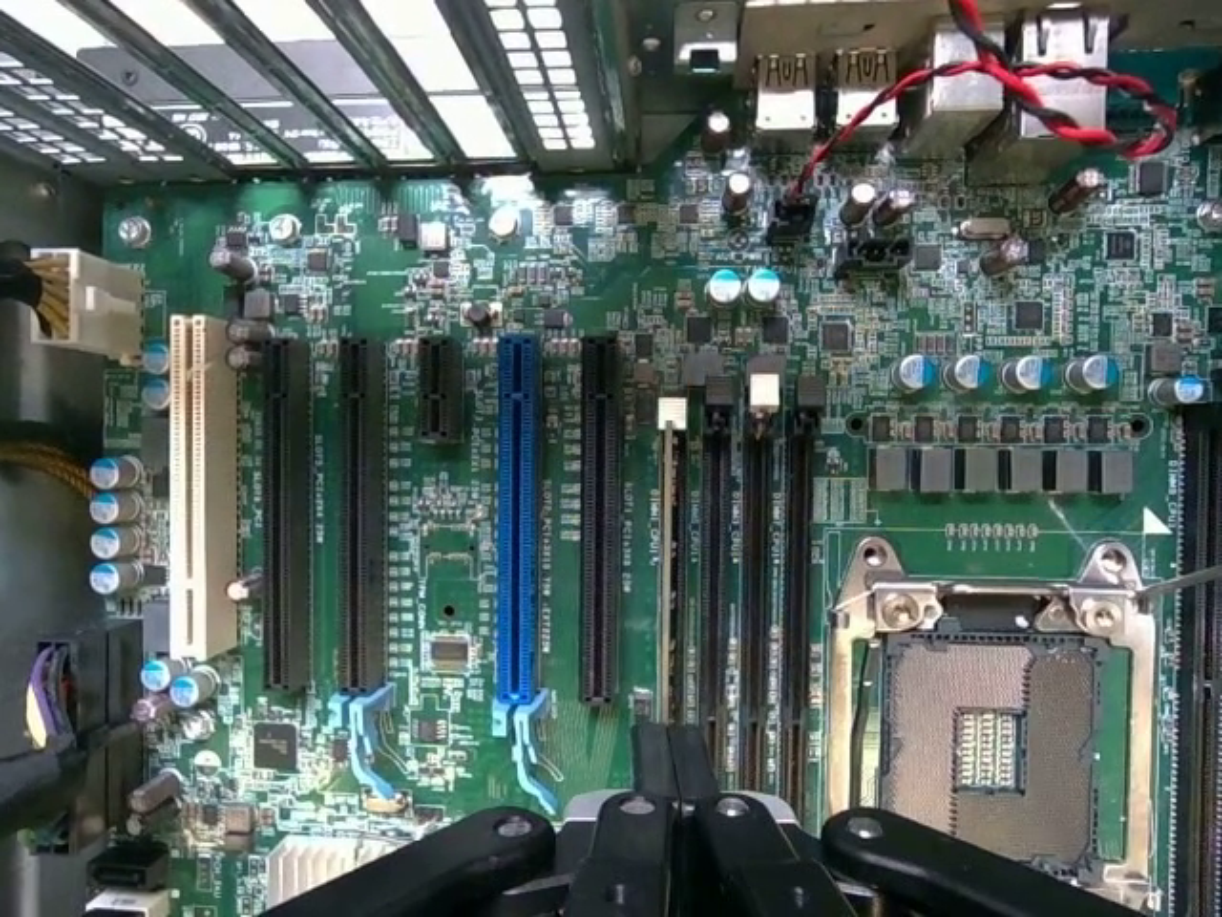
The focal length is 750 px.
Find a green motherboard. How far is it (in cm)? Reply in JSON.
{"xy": [745, 459], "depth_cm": 18.5}
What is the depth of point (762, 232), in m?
0.187
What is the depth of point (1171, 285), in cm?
17.8
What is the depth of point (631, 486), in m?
0.190
